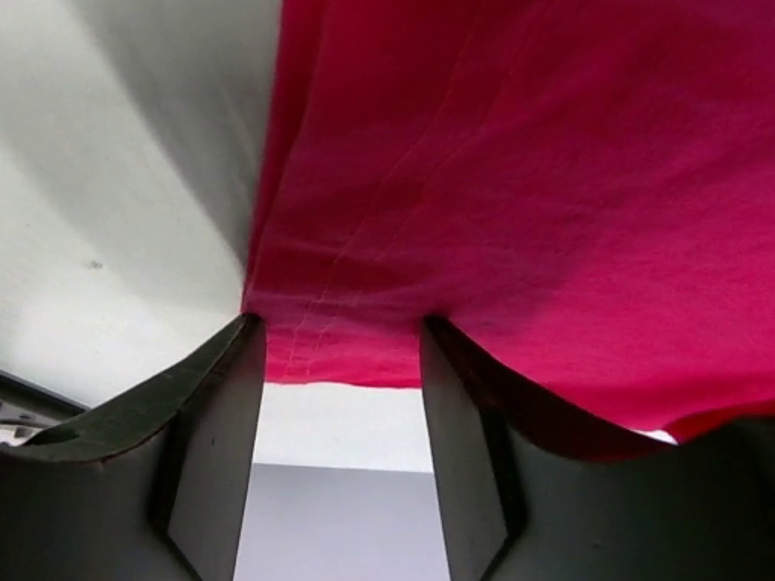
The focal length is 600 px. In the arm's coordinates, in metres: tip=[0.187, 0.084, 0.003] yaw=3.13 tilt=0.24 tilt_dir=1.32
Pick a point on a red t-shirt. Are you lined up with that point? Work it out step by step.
Red t-shirt: pixel (542, 152)
Spot straight below the gripper: (339, 322)
Offset right in the picture ≈ 0.029 m
Offset up in the picture ≈ 0.075 m
Picture right, in the arm's axes = (cos(yaw), sin(yaw)) = (cos(3.13), sin(3.13)) = (-1.000, 0.012)
Picture up, in the arm's axes = (-sin(yaw), cos(yaw)) = (-0.012, -1.000)
Move = offset right × picture right + offset up × picture up = 0.029 × (-1.000, 0.012) + 0.075 × (-0.012, -1.000) = (-0.030, -0.075) m
Goal = tip + move = (0.187, 0.084) + (-0.030, -0.075) = (0.157, 0.009) m
Length of the move = √((-0.030)² + (-0.075)²) = 0.081 m
Lined up (within 0.02 m)? 0.081 ≥ 0.02, so no
